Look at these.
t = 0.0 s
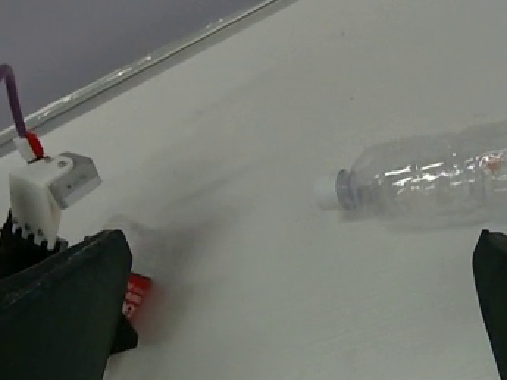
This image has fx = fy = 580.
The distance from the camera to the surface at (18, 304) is 0.099 m.
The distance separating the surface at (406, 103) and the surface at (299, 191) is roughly 0.123 m.
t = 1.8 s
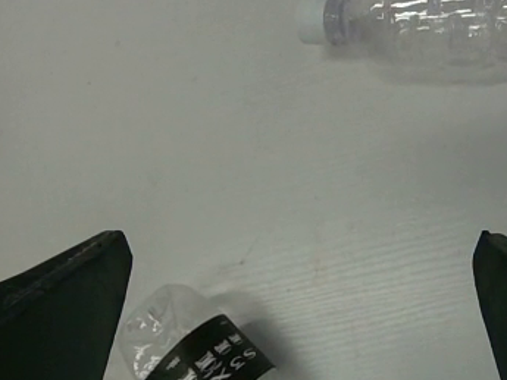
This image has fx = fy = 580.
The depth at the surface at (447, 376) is 0.309 m.
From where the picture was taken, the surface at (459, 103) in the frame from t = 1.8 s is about 0.338 m away.
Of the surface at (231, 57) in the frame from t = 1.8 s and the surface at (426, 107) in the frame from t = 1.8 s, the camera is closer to the surface at (426, 107) in the frame from t = 1.8 s.
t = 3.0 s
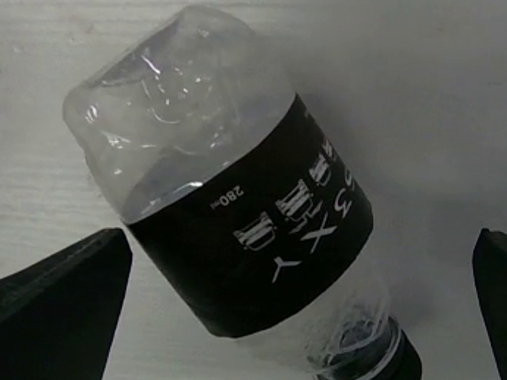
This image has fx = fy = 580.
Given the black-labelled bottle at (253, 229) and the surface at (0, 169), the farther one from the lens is the surface at (0, 169).
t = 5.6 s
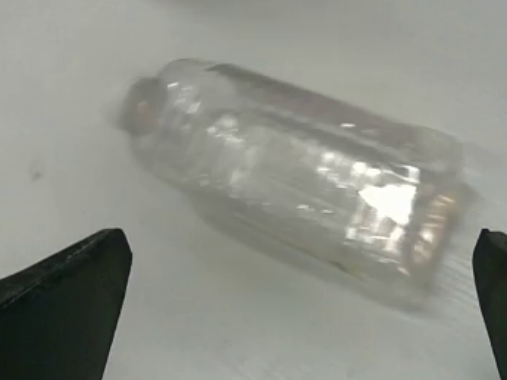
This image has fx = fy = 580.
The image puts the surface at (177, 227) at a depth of 0.400 m.
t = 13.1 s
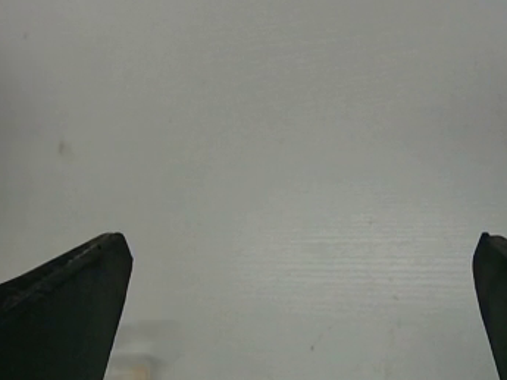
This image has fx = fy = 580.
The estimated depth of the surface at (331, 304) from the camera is 0.374 m.
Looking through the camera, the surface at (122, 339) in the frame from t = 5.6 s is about 0.390 m away.
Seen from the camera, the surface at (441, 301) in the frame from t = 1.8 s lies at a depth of 0.318 m.
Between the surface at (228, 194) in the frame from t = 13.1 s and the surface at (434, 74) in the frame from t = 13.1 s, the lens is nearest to the surface at (434, 74) in the frame from t = 13.1 s.
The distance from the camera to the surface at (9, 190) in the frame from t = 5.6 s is 0.473 m.
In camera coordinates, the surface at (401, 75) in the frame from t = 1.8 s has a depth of 0.357 m.
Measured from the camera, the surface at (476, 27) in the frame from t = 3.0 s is 0.185 m away.
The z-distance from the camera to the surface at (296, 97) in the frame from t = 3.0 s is 0.155 m.
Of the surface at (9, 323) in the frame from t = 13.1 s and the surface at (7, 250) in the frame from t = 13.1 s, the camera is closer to the surface at (9, 323) in the frame from t = 13.1 s.
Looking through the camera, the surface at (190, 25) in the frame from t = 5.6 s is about 0.452 m away.
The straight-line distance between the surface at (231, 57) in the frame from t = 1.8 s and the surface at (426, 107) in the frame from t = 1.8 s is 0.147 m.
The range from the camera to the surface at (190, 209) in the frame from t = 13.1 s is 0.435 m.
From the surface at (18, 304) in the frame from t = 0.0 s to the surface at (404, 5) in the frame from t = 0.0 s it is 0.533 m.
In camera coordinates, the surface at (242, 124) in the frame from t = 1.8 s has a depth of 0.399 m.
